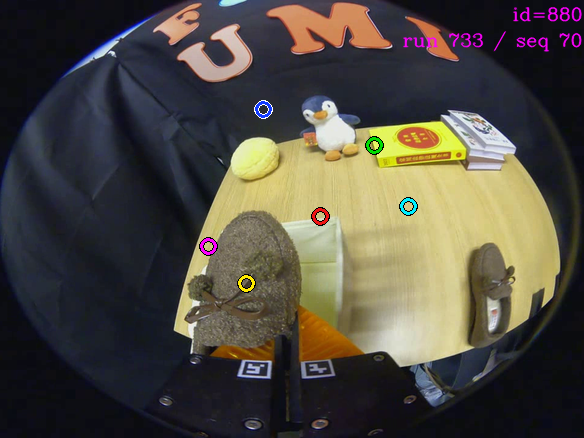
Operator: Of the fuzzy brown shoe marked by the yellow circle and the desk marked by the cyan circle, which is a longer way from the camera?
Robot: desk
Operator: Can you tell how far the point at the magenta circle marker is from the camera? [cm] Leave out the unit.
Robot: 55.5
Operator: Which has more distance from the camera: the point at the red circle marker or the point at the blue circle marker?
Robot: point at the blue circle marker
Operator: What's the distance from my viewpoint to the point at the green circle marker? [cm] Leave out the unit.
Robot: 51.8
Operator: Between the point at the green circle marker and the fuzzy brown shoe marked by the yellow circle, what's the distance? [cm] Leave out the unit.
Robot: 56.8
